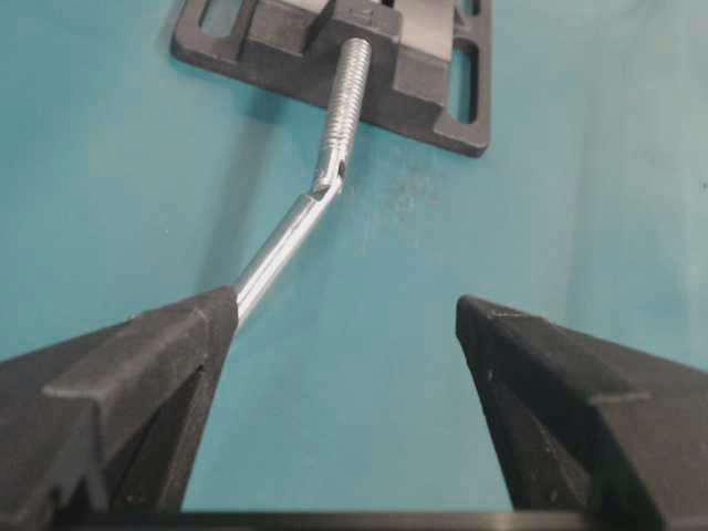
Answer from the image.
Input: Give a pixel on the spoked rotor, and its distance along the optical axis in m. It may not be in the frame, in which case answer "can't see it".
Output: can't see it
Input: Say the depth of the spot at pixel (372,356). Answer in m.
Output: Maybe 0.287 metres.
Input: If I'm looking through this camera, how far away is the spot at pixel (540,206)? Answer in m.
Output: Close to 0.362 metres.
Input: At which pixel can you see the rod, and how far away, in m? It may not be in the frame, in which case answer "can't see it".
Output: (290,235), 0.262 metres
